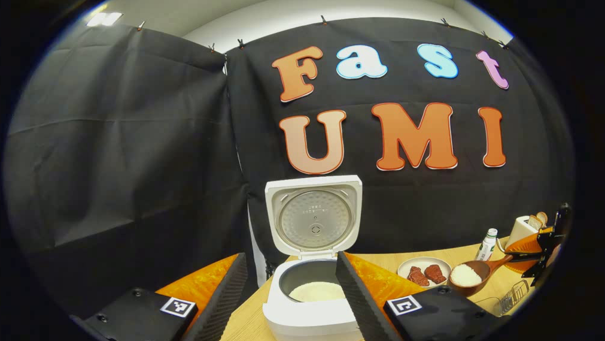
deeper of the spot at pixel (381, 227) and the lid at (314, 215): the spot at pixel (381, 227)
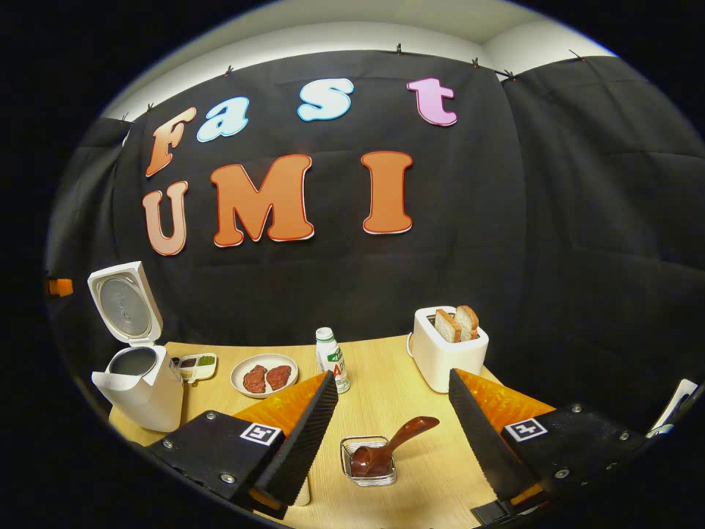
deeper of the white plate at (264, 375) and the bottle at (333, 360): the white plate
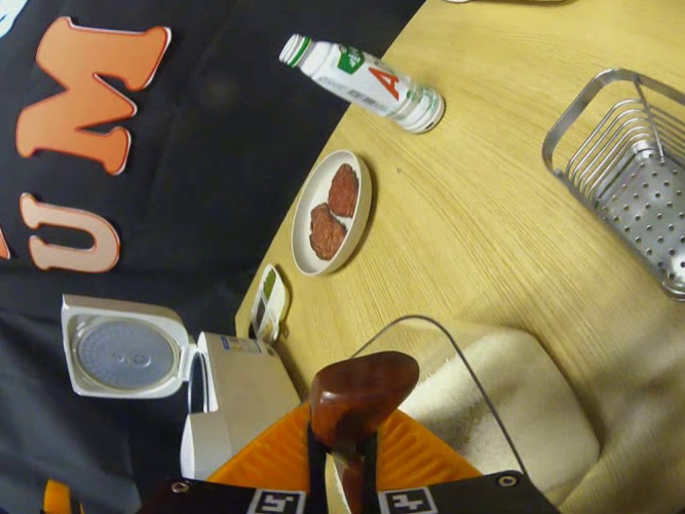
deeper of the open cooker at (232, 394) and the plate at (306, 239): the plate
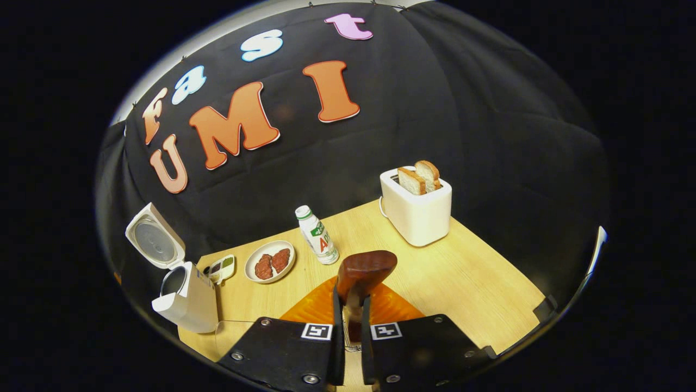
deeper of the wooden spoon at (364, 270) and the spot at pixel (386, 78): the spot at pixel (386, 78)
